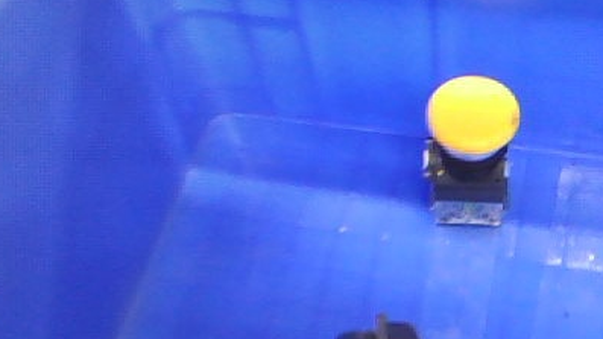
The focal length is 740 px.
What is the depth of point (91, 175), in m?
0.304
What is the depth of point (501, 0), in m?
0.293
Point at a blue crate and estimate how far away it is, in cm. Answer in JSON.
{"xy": [152, 133], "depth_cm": 34.8}
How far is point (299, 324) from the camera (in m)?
0.339
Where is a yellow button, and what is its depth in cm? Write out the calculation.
Location: (474, 113)
Opposite edges: (427, 117), (518, 117)
Size in the image = 518 - 427 = 91 px
Physical size ≈ 3.6 cm
Distance from the camera = focal length * physical size / size in the image = 740 * 3.6 / 91 = 29.3 cm
